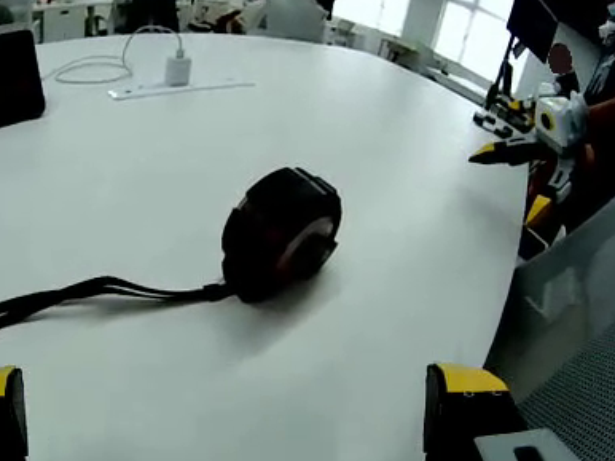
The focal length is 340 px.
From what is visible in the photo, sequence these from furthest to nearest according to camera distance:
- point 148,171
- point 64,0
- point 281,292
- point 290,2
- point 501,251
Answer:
point 64,0, point 290,2, point 501,251, point 148,171, point 281,292

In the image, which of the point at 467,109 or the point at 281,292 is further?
the point at 467,109

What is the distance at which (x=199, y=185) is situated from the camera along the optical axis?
0.328 meters

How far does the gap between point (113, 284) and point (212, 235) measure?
102mm

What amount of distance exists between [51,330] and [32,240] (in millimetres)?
92

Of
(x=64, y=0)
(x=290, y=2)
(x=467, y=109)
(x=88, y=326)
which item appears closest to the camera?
(x=88, y=326)

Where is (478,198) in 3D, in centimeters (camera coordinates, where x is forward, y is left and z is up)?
(52.8, -29.8, 4.8)

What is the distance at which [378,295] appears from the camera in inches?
11.27

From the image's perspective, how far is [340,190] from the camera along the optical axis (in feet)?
1.313

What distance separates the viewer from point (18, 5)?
4.965 ft

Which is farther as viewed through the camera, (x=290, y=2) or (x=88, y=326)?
(x=290, y=2)

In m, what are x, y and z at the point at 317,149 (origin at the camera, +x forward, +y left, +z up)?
(0.475, -0.016, 0.115)

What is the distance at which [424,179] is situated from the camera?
1.668 feet

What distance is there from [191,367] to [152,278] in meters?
0.077

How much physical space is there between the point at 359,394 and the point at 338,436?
1.36 inches

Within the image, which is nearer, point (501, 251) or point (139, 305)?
point (139, 305)

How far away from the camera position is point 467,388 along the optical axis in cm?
9.0

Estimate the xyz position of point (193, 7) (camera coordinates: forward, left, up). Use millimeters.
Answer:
(3090, 1197, 2558)

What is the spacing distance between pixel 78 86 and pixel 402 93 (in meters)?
0.951

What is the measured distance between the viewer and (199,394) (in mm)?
177

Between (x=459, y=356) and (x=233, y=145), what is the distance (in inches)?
13.85

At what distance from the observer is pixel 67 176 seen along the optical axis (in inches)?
10.85

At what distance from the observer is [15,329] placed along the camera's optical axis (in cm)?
15.2
